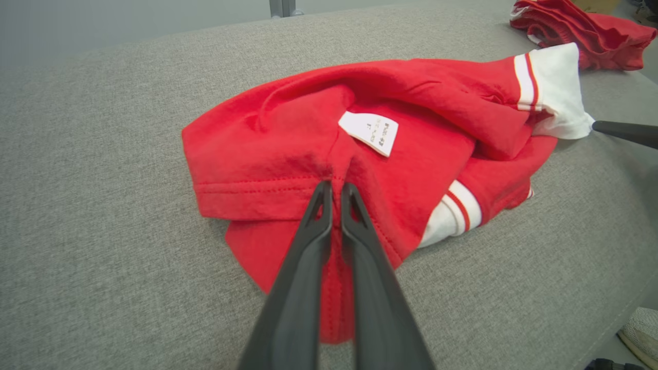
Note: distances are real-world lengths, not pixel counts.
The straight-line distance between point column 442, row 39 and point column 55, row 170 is 15.3 in.
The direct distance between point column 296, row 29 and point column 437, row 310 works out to 11.9 in.
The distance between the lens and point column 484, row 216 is 6.2 in.
